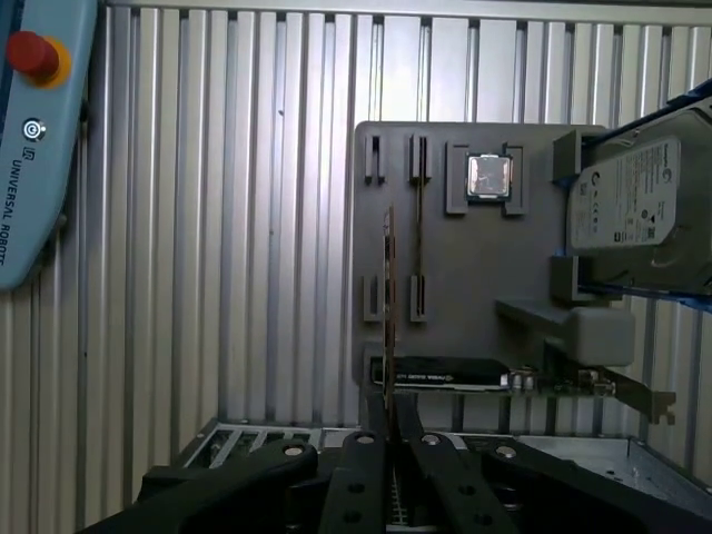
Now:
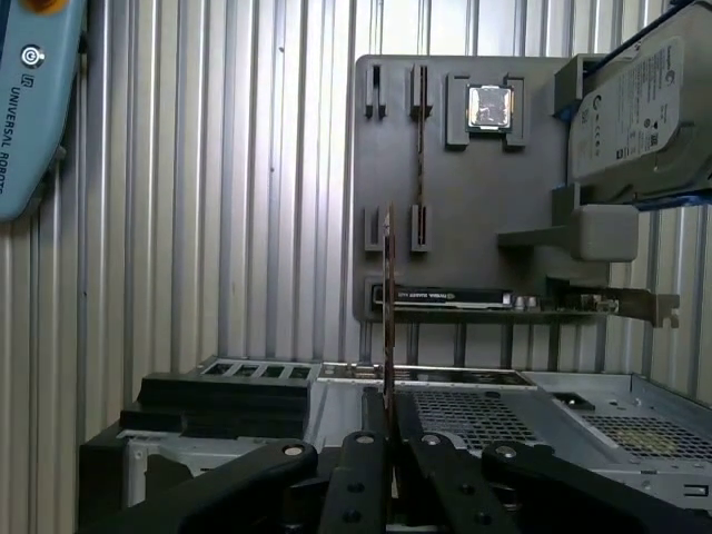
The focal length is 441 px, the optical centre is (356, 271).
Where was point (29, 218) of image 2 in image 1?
[30, 284]
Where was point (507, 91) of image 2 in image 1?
[506, 160]
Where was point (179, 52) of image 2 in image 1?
[179, 117]
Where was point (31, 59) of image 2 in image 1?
[33, 133]
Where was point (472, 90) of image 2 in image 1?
[471, 159]
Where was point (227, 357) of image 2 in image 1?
[227, 421]
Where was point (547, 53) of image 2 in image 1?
[546, 119]
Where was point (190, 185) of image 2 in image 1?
[190, 249]
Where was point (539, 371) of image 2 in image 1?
[536, 434]
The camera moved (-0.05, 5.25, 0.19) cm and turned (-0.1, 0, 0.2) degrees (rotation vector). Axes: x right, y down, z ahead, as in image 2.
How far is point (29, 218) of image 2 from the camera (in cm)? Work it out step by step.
Match in image 1: (30, 284)
Lens distortion: small
Without the rotation = (30, 284) rotated by (0.1, 0, -0.2) degrees = (30, 284)
Shift in y = 284 - 218 = 66 px
Pixels from centre = 284 - 271 = 13 px
Depth = (focal length * move down - pixels from centre * move ahead) / shift = (441 * 5.25 - 13 * 0.19) / 66 = (2315.25 - 2.47) / 66 = 2312.78 / 66 = 35.0 cm
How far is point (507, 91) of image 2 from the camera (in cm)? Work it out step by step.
Match in image 1: (506, 160)
Lens distortion: small
Without the rotation = (506, 160) rotated by (0.1, 0, -0.2) degrees = (506, 159)
Shift in y = 159 - 91 = 68 px
Pixels from centre = 159 - 271 = -112 px
Depth = (focal length * move down - pixels from centre * move ahead) / shift = (441 * 5.25 - (-112) * 0.19) / 68 = (2315.25 - (-21.28)) / 68 = 2336.53 / 68 = 34.4 cm
